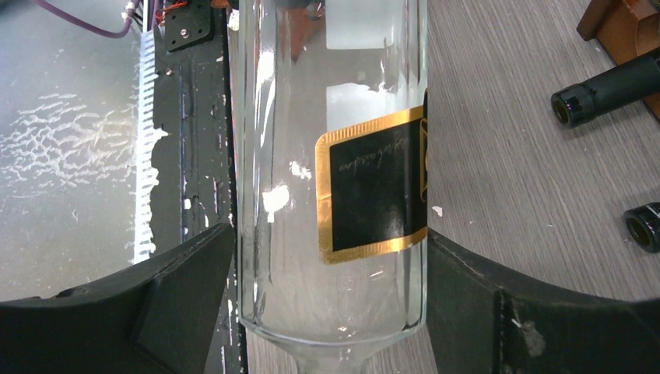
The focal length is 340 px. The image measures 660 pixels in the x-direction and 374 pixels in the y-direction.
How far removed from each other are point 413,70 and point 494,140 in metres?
0.21

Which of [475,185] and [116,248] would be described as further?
[116,248]

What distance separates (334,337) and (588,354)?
0.221ft

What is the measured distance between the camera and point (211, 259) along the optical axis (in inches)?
4.94

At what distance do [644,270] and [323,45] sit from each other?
27.2 centimetres

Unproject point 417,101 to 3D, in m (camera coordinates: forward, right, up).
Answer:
(0.103, 0.028, 0.027)

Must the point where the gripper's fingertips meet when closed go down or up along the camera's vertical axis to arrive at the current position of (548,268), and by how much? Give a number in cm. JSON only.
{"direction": "down", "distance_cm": 3.9}

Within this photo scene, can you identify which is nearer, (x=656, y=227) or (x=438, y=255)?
(x=438, y=255)

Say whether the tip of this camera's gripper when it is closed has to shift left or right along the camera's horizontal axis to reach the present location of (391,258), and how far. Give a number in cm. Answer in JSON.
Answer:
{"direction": "right", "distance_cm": 2.3}

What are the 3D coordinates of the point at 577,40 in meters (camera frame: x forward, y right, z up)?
(0.279, 0.212, 0.126)

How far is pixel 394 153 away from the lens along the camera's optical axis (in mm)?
101

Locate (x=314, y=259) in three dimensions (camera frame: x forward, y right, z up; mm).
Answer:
(105, -4, -21)

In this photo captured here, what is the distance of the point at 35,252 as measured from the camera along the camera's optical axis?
1.381 feet

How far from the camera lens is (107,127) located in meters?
0.43

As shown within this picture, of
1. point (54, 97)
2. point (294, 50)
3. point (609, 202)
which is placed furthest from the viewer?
point (54, 97)

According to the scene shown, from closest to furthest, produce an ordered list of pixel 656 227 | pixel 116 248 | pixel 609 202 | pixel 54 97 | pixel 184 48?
pixel 656 227 < pixel 609 202 < pixel 116 248 < pixel 184 48 < pixel 54 97

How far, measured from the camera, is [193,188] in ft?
1.21

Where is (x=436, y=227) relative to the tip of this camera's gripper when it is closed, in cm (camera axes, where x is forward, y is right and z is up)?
(13.0, 9.5, -1.3)

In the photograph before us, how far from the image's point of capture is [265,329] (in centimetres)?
10.9

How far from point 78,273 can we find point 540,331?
47.1 cm

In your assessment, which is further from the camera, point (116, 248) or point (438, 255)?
point (116, 248)

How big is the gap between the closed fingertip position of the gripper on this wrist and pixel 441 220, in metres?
0.16

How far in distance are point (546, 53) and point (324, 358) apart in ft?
1.02

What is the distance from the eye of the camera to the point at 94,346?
0.06 metres

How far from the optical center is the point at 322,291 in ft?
0.34

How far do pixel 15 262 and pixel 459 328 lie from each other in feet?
1.80

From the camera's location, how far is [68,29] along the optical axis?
0.52 m
